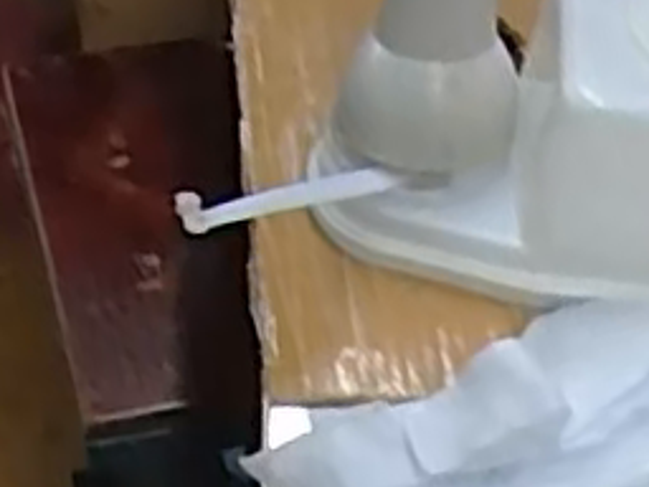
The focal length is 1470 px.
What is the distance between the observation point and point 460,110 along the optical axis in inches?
21.77

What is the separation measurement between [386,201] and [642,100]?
105 mm

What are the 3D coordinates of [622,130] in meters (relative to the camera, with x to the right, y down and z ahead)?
(0.099, -0.038, 0.515)

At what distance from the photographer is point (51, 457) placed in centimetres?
144.8

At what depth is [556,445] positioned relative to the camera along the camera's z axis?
49.5 cm

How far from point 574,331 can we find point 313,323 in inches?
4.07

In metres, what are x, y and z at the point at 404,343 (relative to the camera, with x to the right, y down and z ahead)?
(0.031, 0.039, 0.583)

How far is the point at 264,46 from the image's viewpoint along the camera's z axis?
67.1 centimetres

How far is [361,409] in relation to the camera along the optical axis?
520 mm

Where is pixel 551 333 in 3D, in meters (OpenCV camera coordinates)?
(0.081, 0.033, 0.545)

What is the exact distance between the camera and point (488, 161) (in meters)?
0.560

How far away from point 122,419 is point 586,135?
372 millimetres

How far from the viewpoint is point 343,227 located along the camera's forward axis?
0.578 meters

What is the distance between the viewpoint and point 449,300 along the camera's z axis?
58.1 centimetres

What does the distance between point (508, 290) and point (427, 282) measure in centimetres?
3.1

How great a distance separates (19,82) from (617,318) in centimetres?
53.8

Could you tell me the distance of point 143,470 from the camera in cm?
136.1
